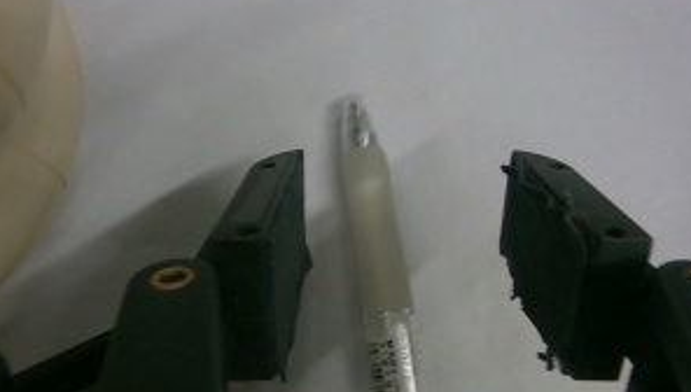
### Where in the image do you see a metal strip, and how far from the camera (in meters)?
I can't find the metal strip in this picture.

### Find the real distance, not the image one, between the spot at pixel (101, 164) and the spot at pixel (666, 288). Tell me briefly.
Straight line: 0.106 m.

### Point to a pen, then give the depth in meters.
(379, 281), 0.114 m

